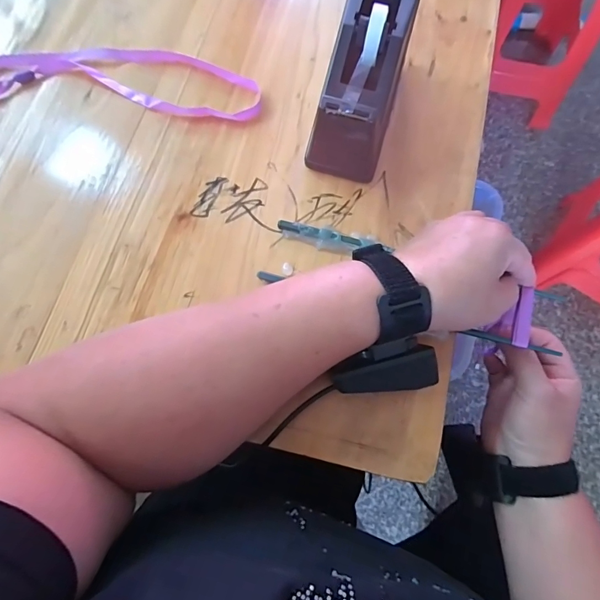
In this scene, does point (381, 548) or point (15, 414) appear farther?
point (381, 548)

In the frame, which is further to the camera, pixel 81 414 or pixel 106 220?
pixel 106 220

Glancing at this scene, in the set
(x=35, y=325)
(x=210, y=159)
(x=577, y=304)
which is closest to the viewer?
(x=35, y=325)

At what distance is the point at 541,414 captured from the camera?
277 millimetres

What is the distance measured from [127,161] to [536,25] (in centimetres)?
157.5

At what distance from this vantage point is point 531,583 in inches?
10.85

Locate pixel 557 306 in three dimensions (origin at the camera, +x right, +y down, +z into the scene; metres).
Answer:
(0.703, 0.018, 1.028)

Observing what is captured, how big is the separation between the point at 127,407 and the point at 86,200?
0.674 feet

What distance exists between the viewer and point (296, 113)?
363mm

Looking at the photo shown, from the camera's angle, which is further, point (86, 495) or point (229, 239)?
point (229, 239)

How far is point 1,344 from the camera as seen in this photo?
0.299 meters

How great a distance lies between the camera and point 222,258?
317 millimetres

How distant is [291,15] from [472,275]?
0.339 metres

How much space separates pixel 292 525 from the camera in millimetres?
236

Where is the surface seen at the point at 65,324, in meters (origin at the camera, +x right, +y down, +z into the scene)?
(-0.172, 0.018, 0.303)

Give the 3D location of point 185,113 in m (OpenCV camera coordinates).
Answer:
(-0.102, -0.168, 0.362)

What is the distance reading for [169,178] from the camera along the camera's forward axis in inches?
13.43

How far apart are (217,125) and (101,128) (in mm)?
100

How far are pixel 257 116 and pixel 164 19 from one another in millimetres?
150

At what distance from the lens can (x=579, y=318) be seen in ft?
3.339

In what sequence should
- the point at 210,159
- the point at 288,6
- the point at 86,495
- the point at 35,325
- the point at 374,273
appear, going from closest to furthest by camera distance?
the point at 86,495 → the point at 374,273 → the point at 35,325 → the point at 210,159 → the point at 288,6

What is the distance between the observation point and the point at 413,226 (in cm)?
32.7

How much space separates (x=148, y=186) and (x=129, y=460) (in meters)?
0.224
